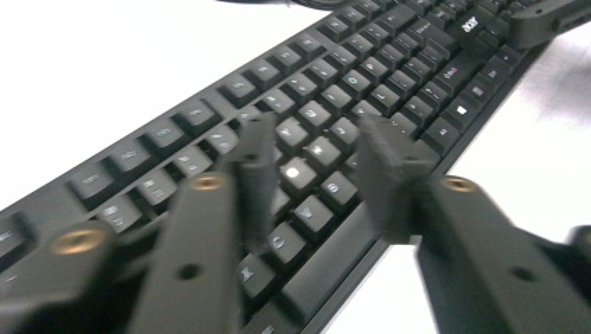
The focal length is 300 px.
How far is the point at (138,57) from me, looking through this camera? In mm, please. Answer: Estimated at 196 mm.
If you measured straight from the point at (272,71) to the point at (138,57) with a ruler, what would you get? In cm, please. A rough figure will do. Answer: Roughly 9 cm.
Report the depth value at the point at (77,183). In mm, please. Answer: Somewhere near 133 mm.
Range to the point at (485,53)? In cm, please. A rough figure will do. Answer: It's 21 cm away.
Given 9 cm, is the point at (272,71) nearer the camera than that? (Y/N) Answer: N.
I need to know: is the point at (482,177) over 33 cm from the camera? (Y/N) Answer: N.
